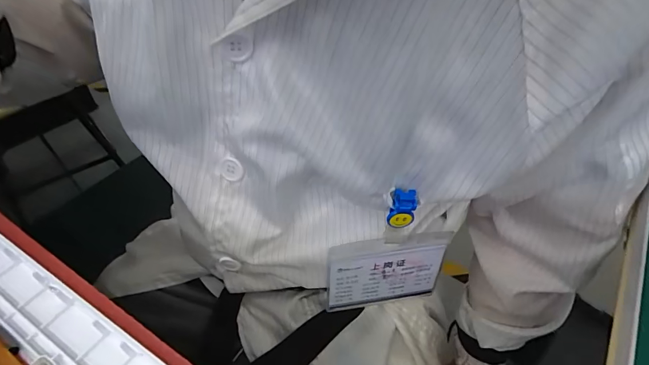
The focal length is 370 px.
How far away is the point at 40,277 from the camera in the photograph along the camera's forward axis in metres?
0.19

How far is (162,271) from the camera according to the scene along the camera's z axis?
0.40 metres

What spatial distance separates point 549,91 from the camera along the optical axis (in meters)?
0.18

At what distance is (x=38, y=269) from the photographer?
0.19 m

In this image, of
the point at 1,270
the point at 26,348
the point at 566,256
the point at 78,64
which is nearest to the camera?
the point at 26,348

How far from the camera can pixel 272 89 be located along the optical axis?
22.7 cm

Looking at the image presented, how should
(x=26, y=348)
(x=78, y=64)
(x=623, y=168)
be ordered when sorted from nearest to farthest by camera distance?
1. (x=26, y=348)
2. (x=623, y=168)
3. (x=78, y=64)

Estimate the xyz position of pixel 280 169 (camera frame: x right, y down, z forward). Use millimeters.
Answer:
(-30, -9, 253)

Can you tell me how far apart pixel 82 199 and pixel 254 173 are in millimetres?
1047

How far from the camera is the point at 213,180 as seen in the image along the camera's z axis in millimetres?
291

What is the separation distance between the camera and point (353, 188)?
0.820 ft

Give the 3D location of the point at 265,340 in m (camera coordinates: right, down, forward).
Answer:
(-0.054, 0.145, 0.340)

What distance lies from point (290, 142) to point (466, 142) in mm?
107

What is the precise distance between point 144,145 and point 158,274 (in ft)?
0.57

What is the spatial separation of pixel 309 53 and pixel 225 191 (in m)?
0.13

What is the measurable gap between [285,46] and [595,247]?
284 millimetres

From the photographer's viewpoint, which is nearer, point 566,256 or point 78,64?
point 566,256

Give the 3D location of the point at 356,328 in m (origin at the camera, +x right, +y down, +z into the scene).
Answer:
(0.030, 0.139, 0.353)

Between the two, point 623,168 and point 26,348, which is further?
point 623,168

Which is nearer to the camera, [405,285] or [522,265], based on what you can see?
[405,285]

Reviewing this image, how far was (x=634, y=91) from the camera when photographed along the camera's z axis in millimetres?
203

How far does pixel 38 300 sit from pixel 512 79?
10.79 inches

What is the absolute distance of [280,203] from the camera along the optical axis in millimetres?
274
